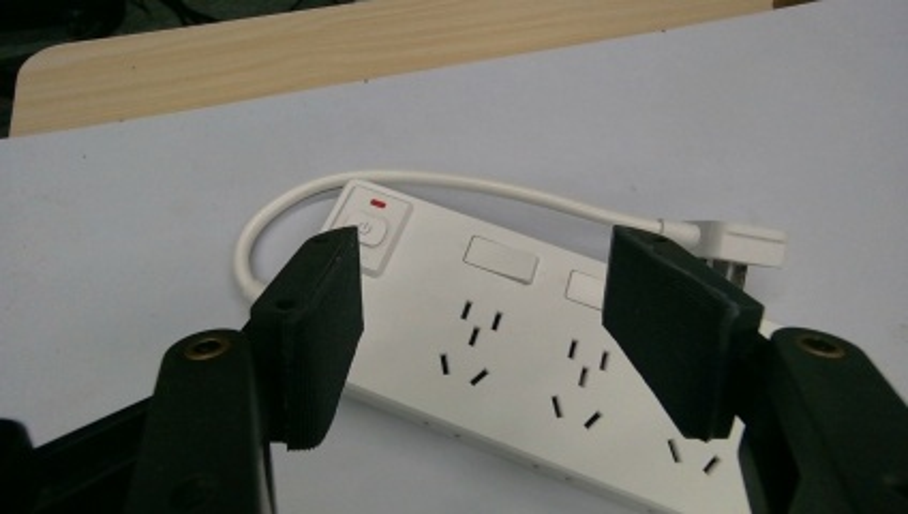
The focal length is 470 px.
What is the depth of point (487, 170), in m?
0.245
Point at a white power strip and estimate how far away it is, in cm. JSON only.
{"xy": [515, 354], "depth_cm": 17.7}
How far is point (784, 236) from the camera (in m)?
0.196
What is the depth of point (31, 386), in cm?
18.4
